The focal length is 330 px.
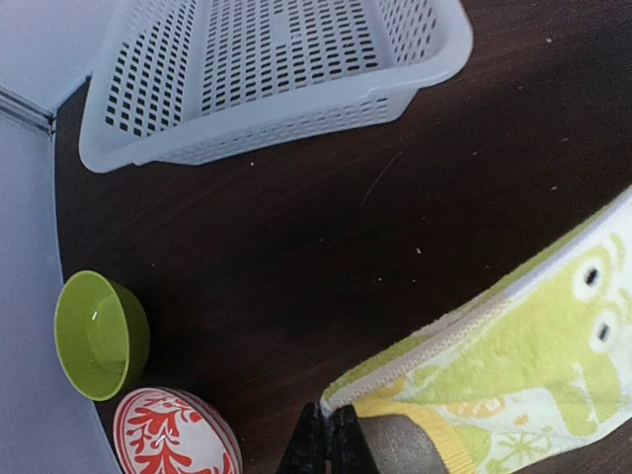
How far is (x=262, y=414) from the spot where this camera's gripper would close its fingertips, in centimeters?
17.3

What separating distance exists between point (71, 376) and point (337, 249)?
27.0cm

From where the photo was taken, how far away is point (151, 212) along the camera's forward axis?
0.288 m

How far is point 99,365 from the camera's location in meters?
0.258

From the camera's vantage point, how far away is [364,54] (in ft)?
0.840

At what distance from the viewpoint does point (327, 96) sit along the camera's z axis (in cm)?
14.9

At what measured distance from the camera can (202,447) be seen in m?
0.233

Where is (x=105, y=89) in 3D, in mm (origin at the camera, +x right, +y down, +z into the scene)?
(-171, -123, 201)

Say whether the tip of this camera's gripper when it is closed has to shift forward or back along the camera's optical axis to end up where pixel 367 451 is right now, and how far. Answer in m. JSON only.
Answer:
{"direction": "back", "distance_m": 0.027}

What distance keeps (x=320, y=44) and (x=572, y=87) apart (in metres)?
0.236

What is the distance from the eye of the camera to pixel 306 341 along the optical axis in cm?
23.9

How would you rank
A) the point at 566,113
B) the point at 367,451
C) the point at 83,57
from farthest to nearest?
the point at 83,57, the point at 566,113, the point at 367,451

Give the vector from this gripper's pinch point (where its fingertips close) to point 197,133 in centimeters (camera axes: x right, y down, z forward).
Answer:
(-7.0, -11.4, 7.1)

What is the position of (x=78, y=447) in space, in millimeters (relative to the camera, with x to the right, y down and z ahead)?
(-285, 233, 263)

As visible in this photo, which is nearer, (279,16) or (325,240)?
(325,240)

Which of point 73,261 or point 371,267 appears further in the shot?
point 73,261

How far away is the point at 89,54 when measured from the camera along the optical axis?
358 millimetres

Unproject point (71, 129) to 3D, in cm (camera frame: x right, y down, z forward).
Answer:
(-34.9, -16.2, 34.8)

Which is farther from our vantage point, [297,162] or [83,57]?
[83,57]

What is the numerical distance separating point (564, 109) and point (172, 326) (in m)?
0.391

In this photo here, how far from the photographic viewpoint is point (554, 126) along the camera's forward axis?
0.218 meters

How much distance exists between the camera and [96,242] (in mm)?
302

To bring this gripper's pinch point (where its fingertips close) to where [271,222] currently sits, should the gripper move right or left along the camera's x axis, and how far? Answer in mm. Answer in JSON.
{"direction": "left", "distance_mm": 43}

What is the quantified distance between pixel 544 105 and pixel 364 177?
172mm

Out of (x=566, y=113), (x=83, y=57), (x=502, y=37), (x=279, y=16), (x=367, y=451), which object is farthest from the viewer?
(x=83, y=57)

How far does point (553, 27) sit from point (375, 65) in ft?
0.649

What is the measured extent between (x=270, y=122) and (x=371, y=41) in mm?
174
